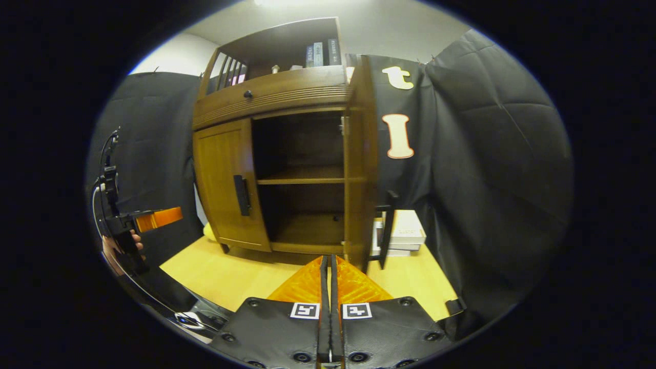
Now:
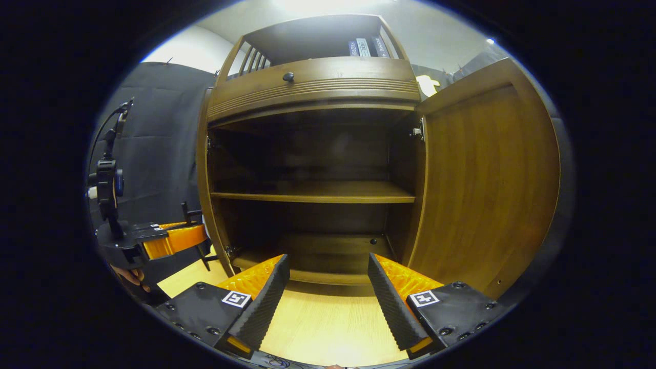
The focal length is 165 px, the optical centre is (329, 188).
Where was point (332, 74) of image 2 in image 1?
[282, 87]
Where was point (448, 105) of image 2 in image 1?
[352, 108]
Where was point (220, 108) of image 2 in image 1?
[201, 119]
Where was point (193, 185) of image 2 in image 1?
[187, 178]
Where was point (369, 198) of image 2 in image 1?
[309, 180]
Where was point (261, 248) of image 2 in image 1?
hidden
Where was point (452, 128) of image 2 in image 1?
[353, 125]
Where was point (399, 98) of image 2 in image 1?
[330, 102]
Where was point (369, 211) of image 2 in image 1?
[333, 193]
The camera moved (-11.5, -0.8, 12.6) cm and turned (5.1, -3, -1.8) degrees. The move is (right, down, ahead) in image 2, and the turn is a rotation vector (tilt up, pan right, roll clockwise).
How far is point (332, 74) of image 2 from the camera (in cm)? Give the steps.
In image 1: (282, 87)
Lens distortion: too large to triangulate
Estimated depth: about 28.0 cm
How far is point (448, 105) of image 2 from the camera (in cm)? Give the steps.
In image 1: (352, 108)
Lens distortion: too large to triangulate
Estimated depth: about 17.2 cm
